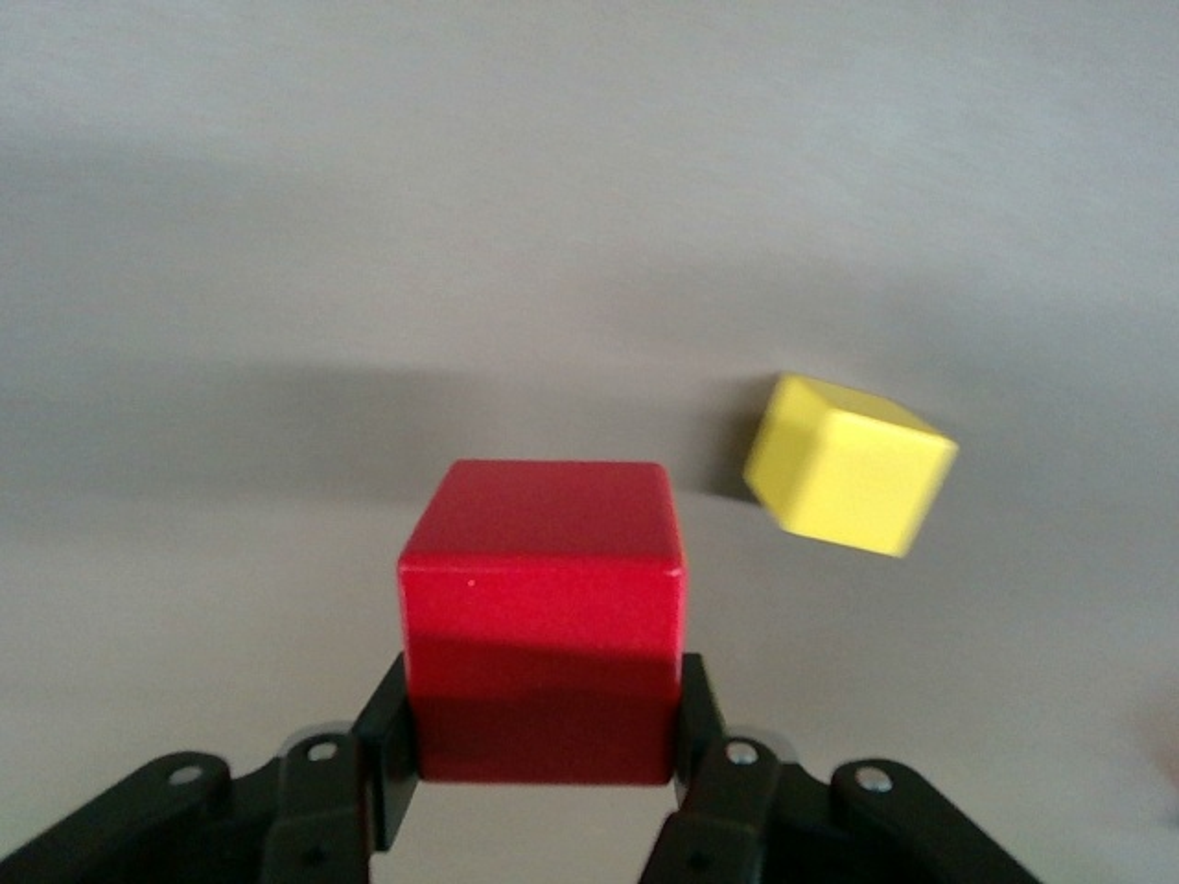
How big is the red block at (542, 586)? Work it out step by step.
True span ≈ 6.6 cm
Edges: (542, 463), (542, 781)
Apparent span = 781 - 463 = 318 px
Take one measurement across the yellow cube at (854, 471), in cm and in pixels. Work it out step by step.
True span ≈ 7.1 cm
Edges: (757, 435), (931, 500)
Apparent span = √((931 - 757)² + (500 - 435)²) = 186 px
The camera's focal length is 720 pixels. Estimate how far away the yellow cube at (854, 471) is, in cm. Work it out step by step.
Depth = focal length × true span / apparent span = 720 × 7.1 / 186 = 27.5 cm
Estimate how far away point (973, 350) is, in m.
0.297
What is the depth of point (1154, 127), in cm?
26.9
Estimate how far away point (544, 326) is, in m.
0.278
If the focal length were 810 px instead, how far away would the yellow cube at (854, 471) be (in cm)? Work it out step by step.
Depth = focal length × true span / apparent span = 810 × 7.1 / 186 = 30.9 cm
